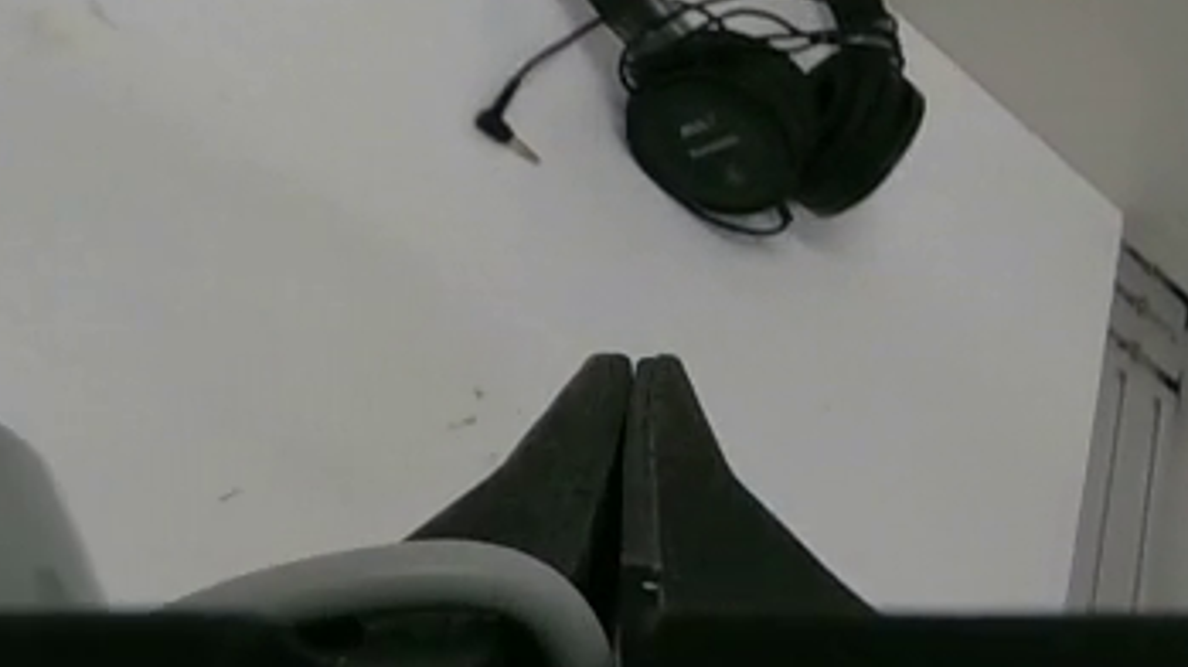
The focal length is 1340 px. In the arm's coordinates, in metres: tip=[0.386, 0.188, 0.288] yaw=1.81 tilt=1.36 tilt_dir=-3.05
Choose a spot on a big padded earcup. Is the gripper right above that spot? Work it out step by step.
Big padded earcup: pixel (869, 103)
Going straight down, the gripper lands at: (77, 645)
Error right in the picture ≈ 0.233 m
Error up in the picture ≈ 0.210 m
Picture right, in the arm's axes = (cos(yaw), sin(yaw)) = (cos(1.81), sin(1.81)) = (-0.237, 0.972)
Picture up, in the arm's axes = (-sin(yaw), cos(yaw)) = (-0.972, -0.237)
Move = error right × picture right + error up × picture up = 0.233 × (-0.237, 0.972) + 0.210 × (-0.972, -0.237) = (-0.259, 0.177) m
Target = tip + move = (0.386, 0.188) + (-0.259, 0.177) = (0.127, 0.365) m
Length of the move = √((-0.259)² + 0.177²) = 0.314 m
Lined up (within 0.02 m)? 0.314 ≥ 0.02, so no
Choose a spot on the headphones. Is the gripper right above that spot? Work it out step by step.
Headphones: pixel (747, 134)
Going straight down, the gripper lands at: (77, 645)
Error right in the picture ≈ 0.187 m
Error up in the picture ≈ 0.189 m
Picture right, in the arm's axes = (cos(yaw), sin(yaw)) = (cos(1.81), sin(1.81)) = (-0.237, 0.972)
Picture up, in the arm's axes = (-sin(yaw), cos(yaw)) = (-0.972, -0.237)
Move = error right × picture right + error up × picture up = 0.187 × (-0.237, 0.972) + 0.189 × (-0.972, -0.237) = (-0.228, 0.137) m
Target = tip + move = (0.386, 0.188) + (-0.228, 0.137) = (0.158, 0.325) m
Length of the move = √((-0.228)² + 0.137²) = 0.266 m
Lined up (within 0.02 m)? 0.266 ≥ 0.02, so no
